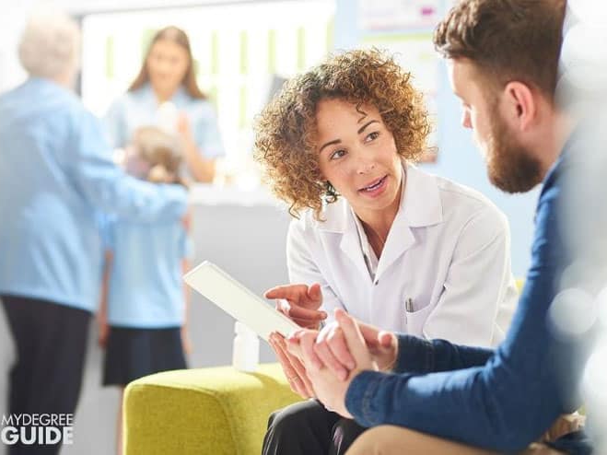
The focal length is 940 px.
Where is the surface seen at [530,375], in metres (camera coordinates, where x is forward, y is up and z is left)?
(0.89, -0.14, -0.22)

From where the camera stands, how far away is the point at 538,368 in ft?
2.93

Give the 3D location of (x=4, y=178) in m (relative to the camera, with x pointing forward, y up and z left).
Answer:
(2.69, 0.14, 0.86)

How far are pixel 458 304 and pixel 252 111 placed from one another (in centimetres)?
198

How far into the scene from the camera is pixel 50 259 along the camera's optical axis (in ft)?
8.73

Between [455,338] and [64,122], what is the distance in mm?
1583

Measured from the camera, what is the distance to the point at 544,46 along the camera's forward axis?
1047mm

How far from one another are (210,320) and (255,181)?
0.50 m

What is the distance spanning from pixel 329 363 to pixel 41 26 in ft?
6.66

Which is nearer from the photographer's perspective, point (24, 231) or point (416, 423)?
point (416, 423)

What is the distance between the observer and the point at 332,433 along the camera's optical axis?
1.47 m

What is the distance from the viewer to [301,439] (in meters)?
1.43

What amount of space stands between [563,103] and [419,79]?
187 cm

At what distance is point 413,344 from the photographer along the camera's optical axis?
1.18m

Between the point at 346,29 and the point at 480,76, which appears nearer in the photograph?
the point at 480,76

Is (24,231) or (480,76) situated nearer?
(480,76)

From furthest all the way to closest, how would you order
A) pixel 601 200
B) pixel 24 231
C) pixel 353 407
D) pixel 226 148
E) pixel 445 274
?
pixel 226 148
pixel 24 231
pixel 445 274
pixel 353 407
pixel 601 200

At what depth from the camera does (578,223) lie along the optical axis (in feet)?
2.92

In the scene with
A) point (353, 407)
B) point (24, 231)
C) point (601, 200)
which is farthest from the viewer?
point (24, 231)

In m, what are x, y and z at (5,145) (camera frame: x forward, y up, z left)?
(2.69, 0.24, 0.86)

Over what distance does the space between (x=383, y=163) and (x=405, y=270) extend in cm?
18

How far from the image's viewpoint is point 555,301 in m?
0.89

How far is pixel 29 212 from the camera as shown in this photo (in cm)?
268
